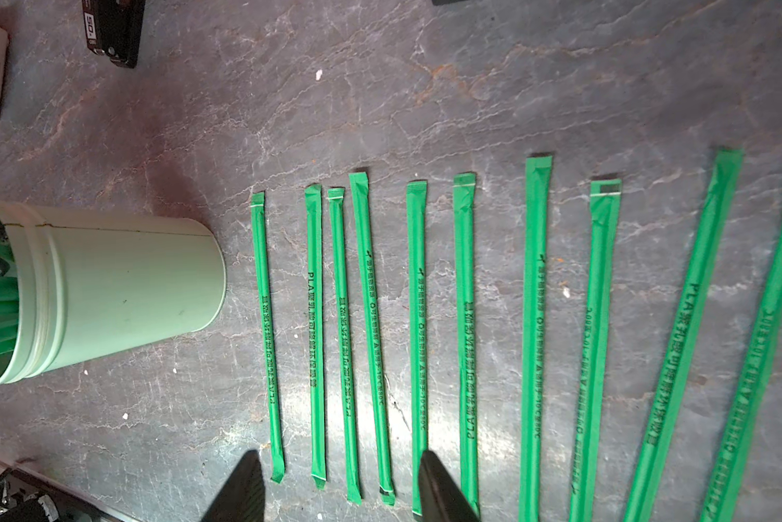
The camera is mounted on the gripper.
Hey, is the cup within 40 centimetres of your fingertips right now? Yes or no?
yes

